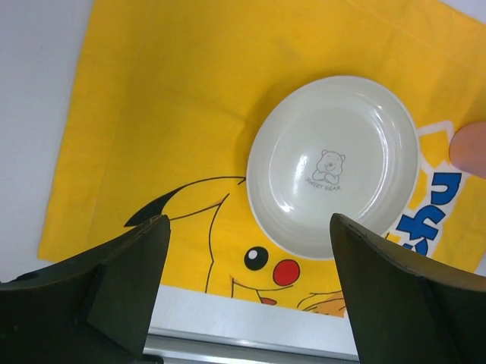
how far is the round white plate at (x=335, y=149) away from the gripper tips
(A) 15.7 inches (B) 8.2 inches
B
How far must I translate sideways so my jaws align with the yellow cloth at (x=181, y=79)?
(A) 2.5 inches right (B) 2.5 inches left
B
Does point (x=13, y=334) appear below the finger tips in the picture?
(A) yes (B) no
A
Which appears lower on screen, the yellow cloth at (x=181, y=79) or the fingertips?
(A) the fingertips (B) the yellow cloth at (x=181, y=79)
A
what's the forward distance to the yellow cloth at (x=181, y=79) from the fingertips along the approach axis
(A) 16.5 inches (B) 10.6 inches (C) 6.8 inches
C
